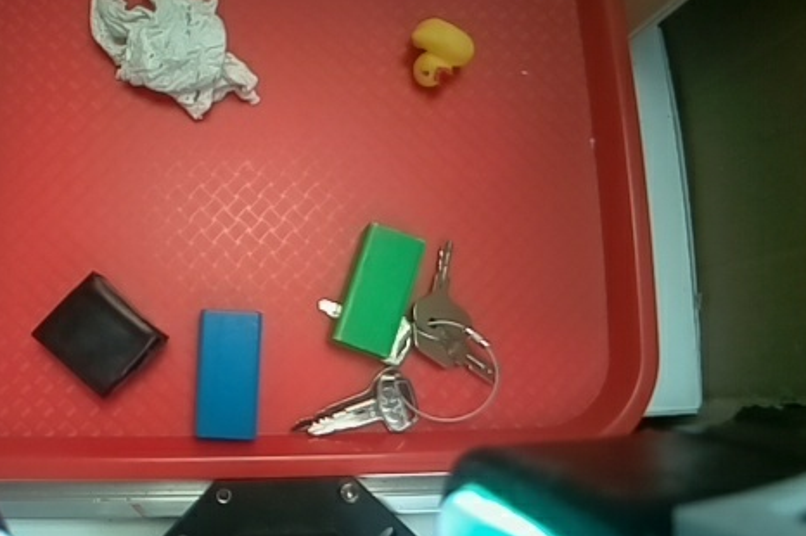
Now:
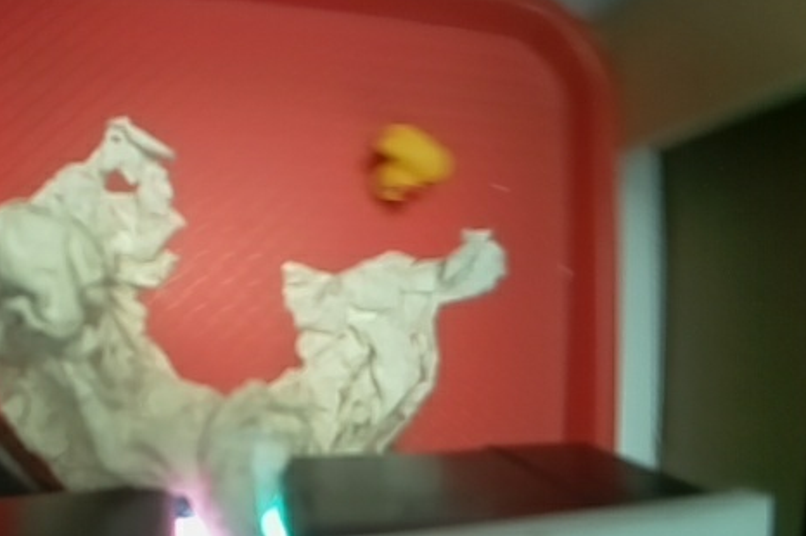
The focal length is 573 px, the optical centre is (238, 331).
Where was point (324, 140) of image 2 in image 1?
[365, 43]
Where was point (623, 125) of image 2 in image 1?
[625, 10]
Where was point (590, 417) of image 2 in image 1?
[623, 261]
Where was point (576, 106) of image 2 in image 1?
[583, 0]
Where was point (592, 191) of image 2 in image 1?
[604, 67]
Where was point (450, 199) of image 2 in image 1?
[479, 85]
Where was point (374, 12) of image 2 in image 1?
out of view
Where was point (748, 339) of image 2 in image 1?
[757, 177]
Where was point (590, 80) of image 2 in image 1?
out of view
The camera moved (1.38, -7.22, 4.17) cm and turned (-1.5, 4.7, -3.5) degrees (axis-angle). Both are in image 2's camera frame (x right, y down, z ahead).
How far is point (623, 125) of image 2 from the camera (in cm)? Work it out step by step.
Match in image 1: (625, 10)
Lens distortion: too large to triangulate
Estimated depth ≈ 26.0 cm
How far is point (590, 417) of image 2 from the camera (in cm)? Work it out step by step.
Match in image 1: (623, 261)
Lens distortion: too large to triangulate
Estimated depth ≈ 25.6 cm
